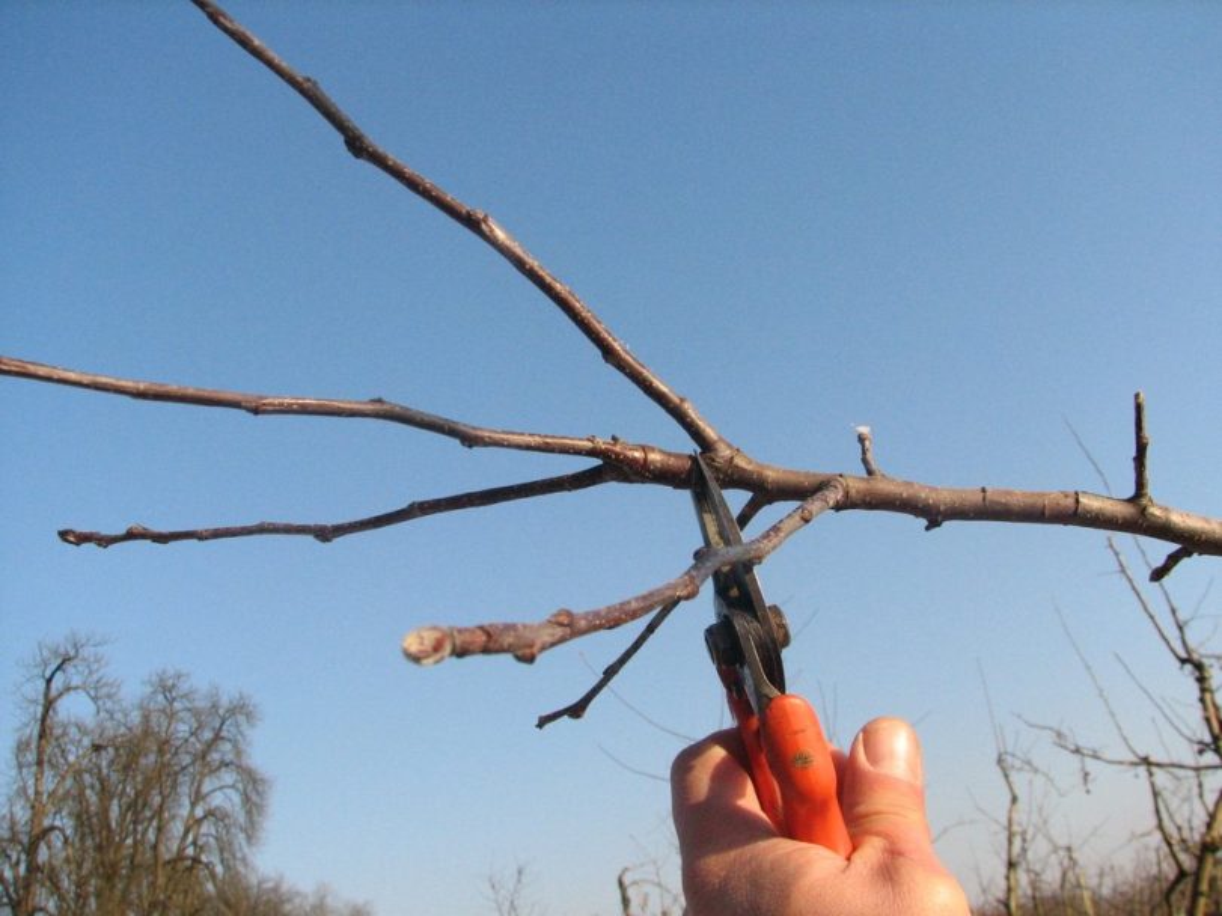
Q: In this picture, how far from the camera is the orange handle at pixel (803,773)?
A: 39.0 centimetres
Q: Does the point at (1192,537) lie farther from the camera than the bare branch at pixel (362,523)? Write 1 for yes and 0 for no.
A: 1
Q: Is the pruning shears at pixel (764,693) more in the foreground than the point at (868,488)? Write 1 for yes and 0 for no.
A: 1
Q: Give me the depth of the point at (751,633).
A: 44.8 centimetres
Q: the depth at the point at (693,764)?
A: 42.0 centimetres
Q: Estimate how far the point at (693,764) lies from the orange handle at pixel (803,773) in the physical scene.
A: 4.5 centimetres
